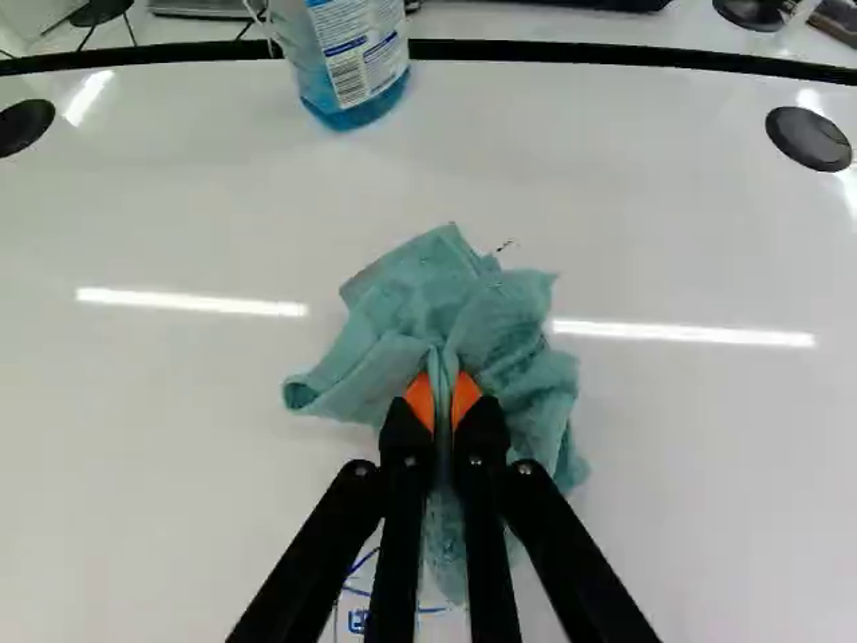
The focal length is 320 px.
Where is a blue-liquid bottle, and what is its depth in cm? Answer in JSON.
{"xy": [346, 46], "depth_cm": 24.6}
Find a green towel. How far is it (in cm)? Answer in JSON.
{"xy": [435, 307], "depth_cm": 15.2}
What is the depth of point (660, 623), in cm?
17.3
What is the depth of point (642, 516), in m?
0.192
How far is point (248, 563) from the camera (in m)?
0.181
